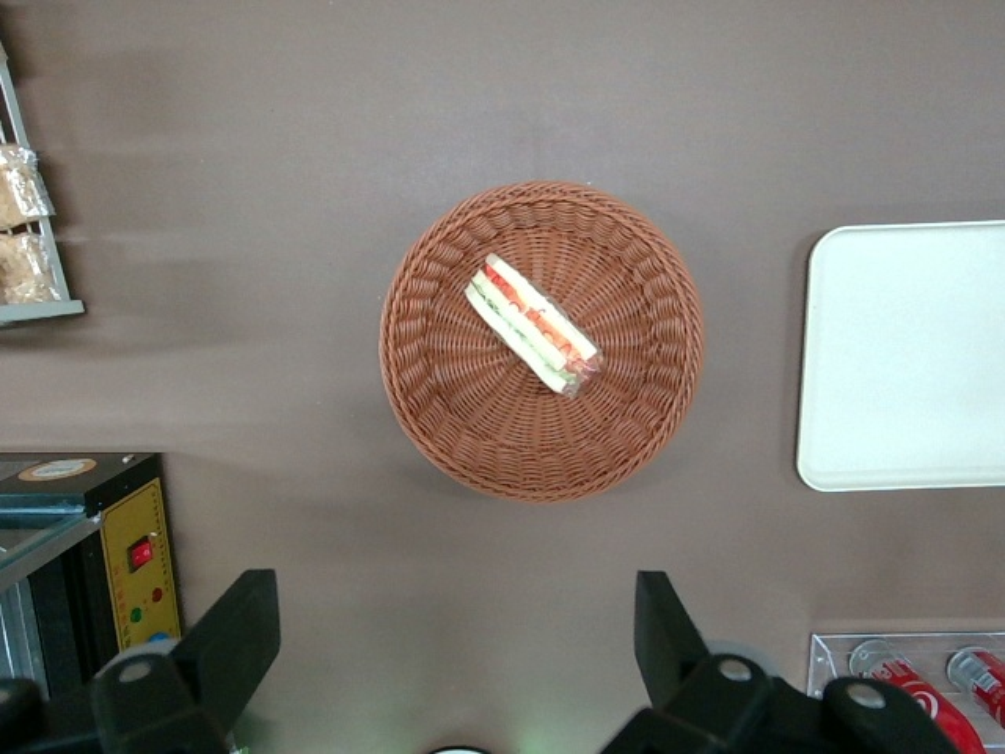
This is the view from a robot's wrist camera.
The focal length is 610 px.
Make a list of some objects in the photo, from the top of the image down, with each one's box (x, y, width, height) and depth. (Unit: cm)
1. round wicker basket: [380, 182, 324, 321], 60.6 cm
2. white rectangular tray: [798, 221, 207, 271], 60.5 cm
3. packaged bread: [0, 232, 60, 73], 55.7 cm
4. wrapped sandwich: [465, 254, 138, 142], 48.6 cm
5. black yellow toaster machine: [0, 452, 182, 244], 51.8 cm
6. white rectangular tray: [807, 631, 198, 121], 66.4 cm

